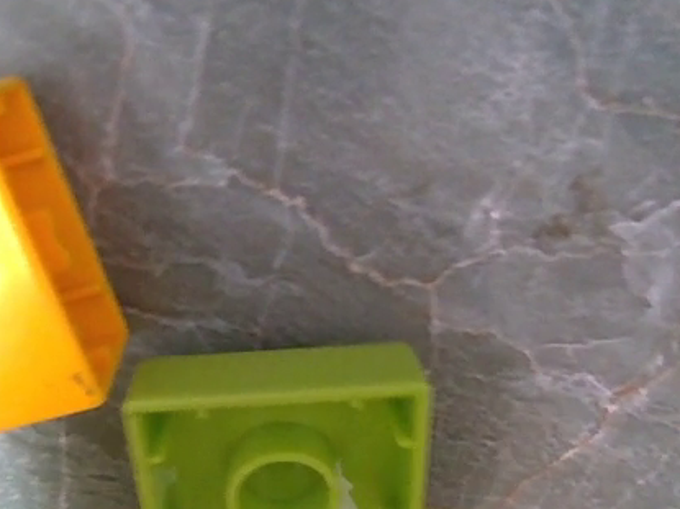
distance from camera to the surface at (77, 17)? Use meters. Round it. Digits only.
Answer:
0.06
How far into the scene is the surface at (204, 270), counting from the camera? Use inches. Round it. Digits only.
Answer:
3
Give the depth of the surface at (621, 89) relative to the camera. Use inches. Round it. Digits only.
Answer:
3
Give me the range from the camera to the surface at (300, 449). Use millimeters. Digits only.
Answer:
69
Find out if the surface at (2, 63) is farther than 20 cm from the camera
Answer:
nope
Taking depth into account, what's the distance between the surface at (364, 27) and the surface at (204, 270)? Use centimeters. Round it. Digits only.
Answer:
3
